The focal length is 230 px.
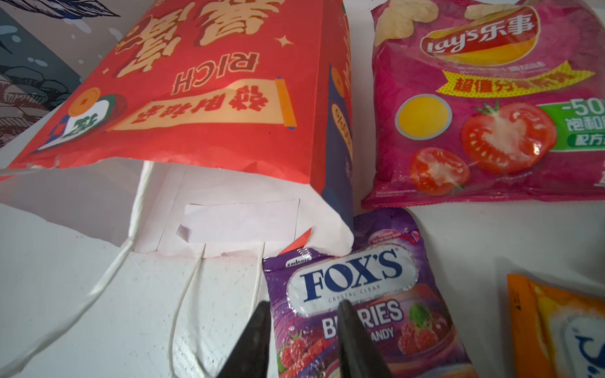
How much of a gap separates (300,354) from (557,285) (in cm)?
18.7

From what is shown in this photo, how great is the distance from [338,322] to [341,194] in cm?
5.6

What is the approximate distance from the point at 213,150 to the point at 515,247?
0.228m

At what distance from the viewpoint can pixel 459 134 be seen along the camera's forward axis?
16.4cm

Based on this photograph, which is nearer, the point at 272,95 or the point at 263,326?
the point at 263,326

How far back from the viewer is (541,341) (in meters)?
0.138

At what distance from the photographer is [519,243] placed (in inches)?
7.03

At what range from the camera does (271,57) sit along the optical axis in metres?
0.127

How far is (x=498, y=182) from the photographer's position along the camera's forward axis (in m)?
0.159

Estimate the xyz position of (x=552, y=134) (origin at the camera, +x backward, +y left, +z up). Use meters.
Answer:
(-0.146, -0.163, 0.034)

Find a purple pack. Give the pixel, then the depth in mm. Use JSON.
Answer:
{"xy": [359, 297], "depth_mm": 158}

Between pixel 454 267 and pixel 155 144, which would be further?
pixel 454 267

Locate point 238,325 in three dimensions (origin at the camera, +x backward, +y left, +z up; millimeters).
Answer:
(-195, 53, -106)

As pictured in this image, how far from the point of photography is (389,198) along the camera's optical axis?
18.5cm

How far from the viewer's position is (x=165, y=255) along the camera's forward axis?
23.8cm

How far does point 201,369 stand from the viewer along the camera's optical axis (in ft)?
0.613

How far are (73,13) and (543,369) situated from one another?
774 millimetres

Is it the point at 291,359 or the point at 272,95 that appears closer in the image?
the point at 272,95
